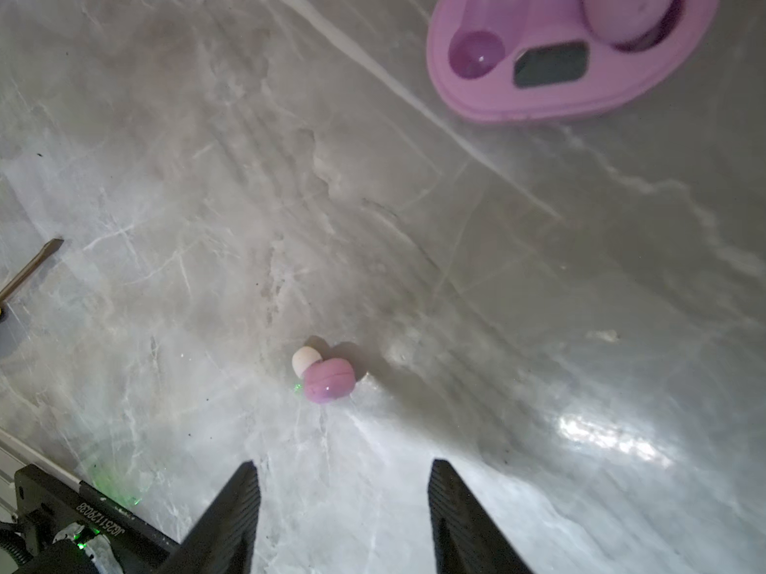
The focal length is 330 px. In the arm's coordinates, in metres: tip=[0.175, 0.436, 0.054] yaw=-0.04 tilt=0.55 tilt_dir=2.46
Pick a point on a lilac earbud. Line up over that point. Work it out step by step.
Lilac earbud: pixel (328, 376)
Going straight down, the gripper lands at: (382, 411)
Offset right in the picture ≈ -0.017 m
Offset up in the picture ≈ 0.016 m
Picture right, in the arm's axes = (cos(yaw), sin(yaw)) = (cos(-0.04), sin(-0.04)) = (0.999, -0.040)
Picture up, in the arm's axes = (-sin(yaw), cos(yaw)) = (0.040, 0.999)
Move = offset right × picture right + offset up × picture up = -0.017 × (0.999, -0.040) + 0.016 × (0.040, 0.999) = (-0.016, 0.017) m
New position = tip + move = (0.175, 0.436) + (-0.016, 0.017) = (0.159, 0.453) m
Distance to move = √((-0.016)² + 0.017²) = 0.023 m
Already lined up (within 0.02 m)? 0.023 ≥ 0.02, so no
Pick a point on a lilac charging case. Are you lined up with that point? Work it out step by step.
Lilac charging case: pixel (521, 62)
Going straight down, the gripper lands at: (382, 411)
Offset right in the picture ≈ 0.040 m
Offset up in the picture ≈ 0.106 m
Picture right, in the arm's axes = (cos(yaw), sin(yaw)) = (cos(-0.04), sin(-0.04)) = (0.999, -0.040)
Picture up, in the arm's axes = (-sin(yaw), cos(yaw)) = (0.040, 0.999)
Move = offset right × picture right + offset up × picture up = 0.040 × (0.999, -0.040) + 0.106 × (0.040, 0.999) = (0.044, 0.104) m
New position = tip + move = (0.175, 0.436) + (0.044, 0.104) = (0.219, 0.540) m
Distance to move = √(0.044² + 0.104²) = 0.113 m
Lined up (within 0.02 m)? 0.113 ≥ 0.02, so no
